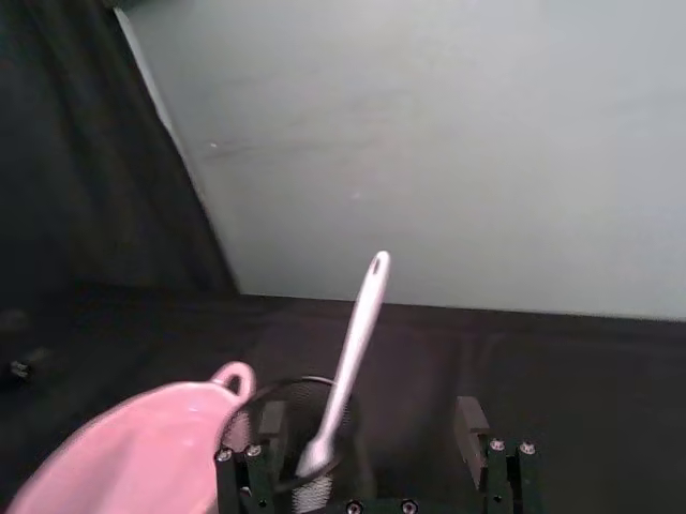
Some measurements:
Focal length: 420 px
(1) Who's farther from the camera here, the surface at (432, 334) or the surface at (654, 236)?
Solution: The surface at (654, 236).
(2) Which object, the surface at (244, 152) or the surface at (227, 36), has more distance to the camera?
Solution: The surface at (244, 152).
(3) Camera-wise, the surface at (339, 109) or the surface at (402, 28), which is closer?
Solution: The surface at (402, 28).
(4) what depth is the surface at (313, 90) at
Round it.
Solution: 77 centimetres.
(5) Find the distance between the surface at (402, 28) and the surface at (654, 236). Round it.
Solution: 51 centimetres.
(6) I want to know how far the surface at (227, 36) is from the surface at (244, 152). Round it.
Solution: 22 centimetres.
